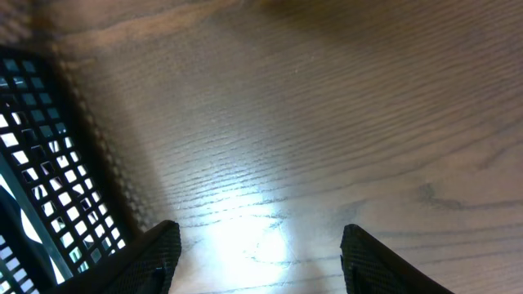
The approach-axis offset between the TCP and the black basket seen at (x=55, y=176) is eighty-six millimetres.
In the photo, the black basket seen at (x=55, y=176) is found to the left of the gripper.
